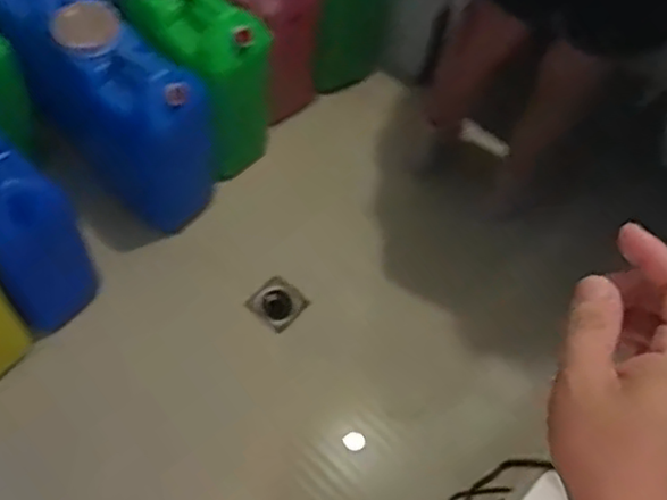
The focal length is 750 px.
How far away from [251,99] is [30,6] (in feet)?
1.515

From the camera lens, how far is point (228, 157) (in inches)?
64.40

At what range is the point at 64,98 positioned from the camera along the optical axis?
55.20 inches

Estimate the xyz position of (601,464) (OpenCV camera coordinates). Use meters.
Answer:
(0.123, 0.100, 0.359)

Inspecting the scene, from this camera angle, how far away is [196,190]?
1.623m

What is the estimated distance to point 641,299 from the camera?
1.354 feet

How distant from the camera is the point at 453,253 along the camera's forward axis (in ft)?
5.084

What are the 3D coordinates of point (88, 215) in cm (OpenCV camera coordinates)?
(-49.9, -7.1, 148.1)

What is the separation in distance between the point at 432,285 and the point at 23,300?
0.818 meters

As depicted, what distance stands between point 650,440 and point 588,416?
0.027 meters

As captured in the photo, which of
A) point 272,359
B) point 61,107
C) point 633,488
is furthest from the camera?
point 272,359

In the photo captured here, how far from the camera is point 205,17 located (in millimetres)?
1444

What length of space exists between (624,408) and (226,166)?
1395 mm

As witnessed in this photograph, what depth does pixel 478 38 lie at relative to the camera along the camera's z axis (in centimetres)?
139.6

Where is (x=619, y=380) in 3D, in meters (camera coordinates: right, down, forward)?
(0.133, 0.062, 0.368)

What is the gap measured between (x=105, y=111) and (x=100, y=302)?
416mm

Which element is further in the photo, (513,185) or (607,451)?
(513,185)

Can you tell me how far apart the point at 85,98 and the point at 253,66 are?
323mm

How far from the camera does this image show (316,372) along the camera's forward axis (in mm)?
1571

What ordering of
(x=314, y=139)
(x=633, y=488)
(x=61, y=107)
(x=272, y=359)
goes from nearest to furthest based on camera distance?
1. (x=633, y=488)
2. (x=61, y=107)
3. (x=272, y=359)
4. (x=314, y=139)

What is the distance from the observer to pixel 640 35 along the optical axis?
47.59 inches

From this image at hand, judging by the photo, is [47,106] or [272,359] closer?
[47,106]

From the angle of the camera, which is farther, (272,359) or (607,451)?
(272,359)
